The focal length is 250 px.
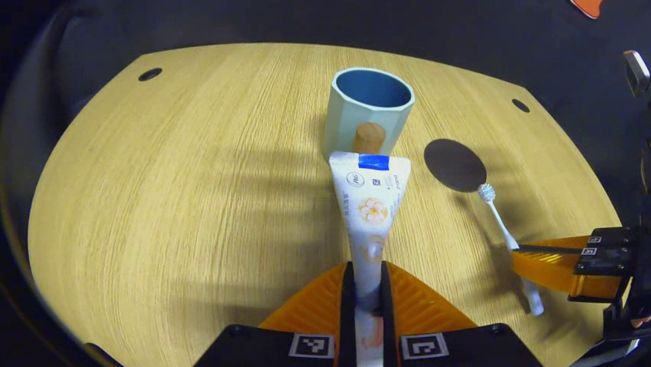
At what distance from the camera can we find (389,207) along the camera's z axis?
14.2 centimetres

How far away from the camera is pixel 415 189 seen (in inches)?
10.52

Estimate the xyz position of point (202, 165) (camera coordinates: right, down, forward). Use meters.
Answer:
(-0.152, -0.022, 0.269)

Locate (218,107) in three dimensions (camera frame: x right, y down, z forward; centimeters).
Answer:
(-16.6, -12.5, 32.7)

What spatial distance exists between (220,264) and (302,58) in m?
0.423

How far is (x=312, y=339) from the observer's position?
0.237 feet

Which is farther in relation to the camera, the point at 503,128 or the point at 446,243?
the point at 503,128

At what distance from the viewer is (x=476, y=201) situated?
26.1 centimetres

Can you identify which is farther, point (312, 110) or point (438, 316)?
point (312, 110)

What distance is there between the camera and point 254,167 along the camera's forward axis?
0.272m

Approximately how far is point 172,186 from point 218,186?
0.062 metres

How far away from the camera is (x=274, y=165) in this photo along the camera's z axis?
276 millimetres

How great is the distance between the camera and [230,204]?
0.245 m

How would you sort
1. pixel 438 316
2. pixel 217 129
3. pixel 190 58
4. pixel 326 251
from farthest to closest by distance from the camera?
1. pixel 190 58
2. pixel 217 129
3. pixel 326 251
4. pixel 438 316

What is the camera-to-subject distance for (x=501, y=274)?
0.205 metres

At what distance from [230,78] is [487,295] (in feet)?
1.691

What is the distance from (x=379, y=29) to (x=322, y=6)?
0.452 feet

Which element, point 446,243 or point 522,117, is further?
point 522,117

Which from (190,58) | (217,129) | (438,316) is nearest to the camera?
(438,316)

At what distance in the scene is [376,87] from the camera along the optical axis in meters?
0.226

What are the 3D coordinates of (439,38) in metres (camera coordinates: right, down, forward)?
(0.243, -0.373, 0.411)

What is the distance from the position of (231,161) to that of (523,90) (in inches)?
29.84

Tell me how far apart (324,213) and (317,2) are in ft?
1.498
